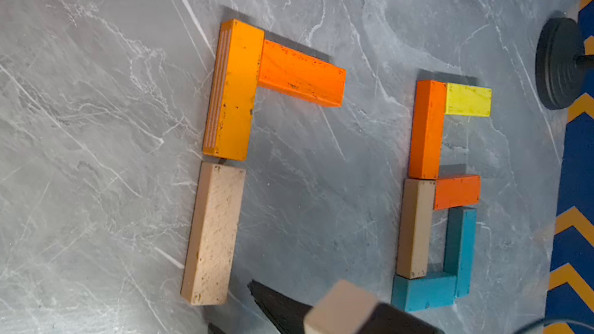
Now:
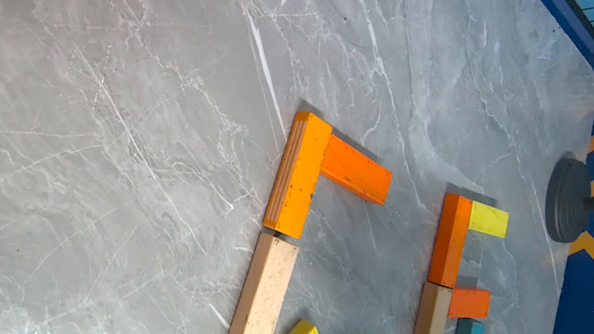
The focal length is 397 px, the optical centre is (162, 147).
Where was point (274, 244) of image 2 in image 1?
[216, 171]
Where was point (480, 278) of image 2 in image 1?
[469, 163]
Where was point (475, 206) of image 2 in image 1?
[450, 89]
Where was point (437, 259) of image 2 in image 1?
[415, 153]
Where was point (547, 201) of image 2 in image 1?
[536, 68]
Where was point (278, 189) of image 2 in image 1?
[212, 111]
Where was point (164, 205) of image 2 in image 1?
[78, 153]
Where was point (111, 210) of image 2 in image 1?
[13, 171]
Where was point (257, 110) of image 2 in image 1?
[172, 29]
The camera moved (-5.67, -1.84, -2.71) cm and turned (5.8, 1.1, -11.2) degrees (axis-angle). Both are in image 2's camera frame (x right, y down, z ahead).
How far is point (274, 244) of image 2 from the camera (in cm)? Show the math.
In image 1: (216, 171)
Lens distortion: small, but non-square pixels can throw off triangulation
Depth: about 28.7 cm
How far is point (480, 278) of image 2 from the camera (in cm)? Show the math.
In image 1: (469, 163)
Lens distortion: small, but non-square pixels can throw off triangulation
Depth: about 47.3 cm
